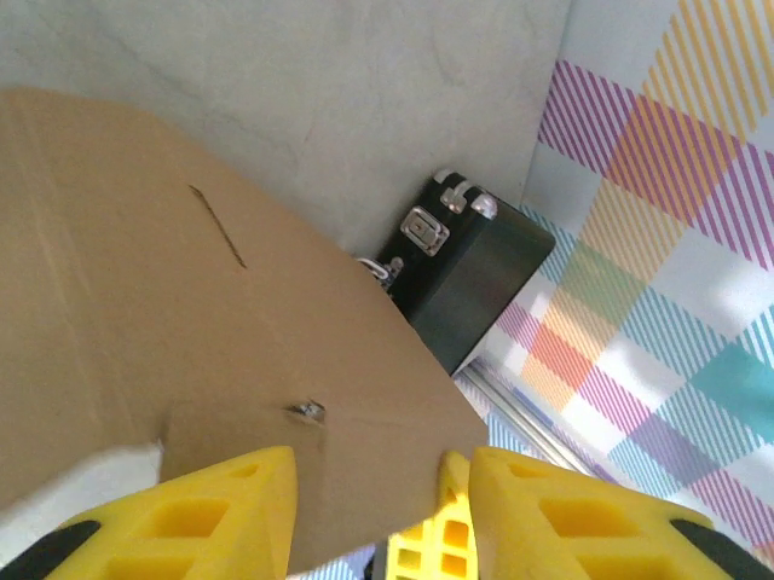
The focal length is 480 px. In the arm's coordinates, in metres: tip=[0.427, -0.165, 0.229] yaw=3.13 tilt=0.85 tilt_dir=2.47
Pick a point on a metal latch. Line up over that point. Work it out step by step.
Metal latch: pixel (420, 226)
Spot straight below the gripper: (29, 70)
Offset right in the image ≈ 0.191 m
Offset up in the image ≈ -0.187 m
Image right, in the arm's axes = (cos(yaw), sin(yaw)) = (cos(3.13), sin(3.13)) = (-1.000, 0.012)
Image up, in the arm's axes = (-sin(yaw), cos(yaw)) = (-0.012, -1.000)
Move = offset right × image right + offset up × image up = 0.191 × (-1.000, 0.012) + (-0.187) × (-0.012, -1.000) = (-0.189, 0.189) m
New position = tip + move = (0.427, -0.165) + (-0.189, 0.189) = (0.238, 0.024) m
Length of the move = √((-0.189)² + 0.189²) = 0.267 m
Already lined up (within 0.02 m)? 0.267 ≥ 0.02, so no
